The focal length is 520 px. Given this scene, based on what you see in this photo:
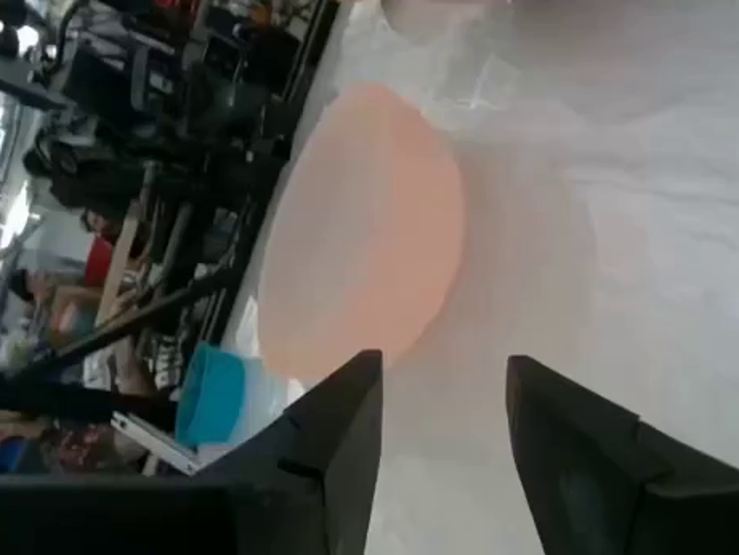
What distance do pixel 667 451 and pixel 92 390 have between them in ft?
2.393

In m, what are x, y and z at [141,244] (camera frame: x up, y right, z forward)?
(0.061, -0.425, 0.999)

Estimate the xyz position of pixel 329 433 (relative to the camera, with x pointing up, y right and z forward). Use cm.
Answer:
(-2.1, -0.5, 6.9)

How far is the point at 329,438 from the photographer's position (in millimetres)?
68

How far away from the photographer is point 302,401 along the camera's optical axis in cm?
8.1

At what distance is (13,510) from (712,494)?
0.182 feet

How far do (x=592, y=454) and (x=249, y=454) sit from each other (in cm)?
4.4

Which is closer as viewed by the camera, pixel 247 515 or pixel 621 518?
pixel 247 515

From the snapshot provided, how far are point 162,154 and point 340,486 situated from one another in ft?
2.152

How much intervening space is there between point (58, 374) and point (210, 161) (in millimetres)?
326

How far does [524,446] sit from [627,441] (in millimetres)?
27

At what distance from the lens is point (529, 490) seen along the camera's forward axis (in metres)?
0.088

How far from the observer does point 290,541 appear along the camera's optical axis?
4.8 cm

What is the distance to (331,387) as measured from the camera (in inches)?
3.38

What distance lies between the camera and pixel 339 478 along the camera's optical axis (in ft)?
0.218

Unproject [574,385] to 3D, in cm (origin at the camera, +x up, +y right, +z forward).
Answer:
(-1.8, 3.4, 8.4)

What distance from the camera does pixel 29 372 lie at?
63.6cm

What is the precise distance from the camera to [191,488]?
3.6 cm

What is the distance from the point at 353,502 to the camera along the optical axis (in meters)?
0.077
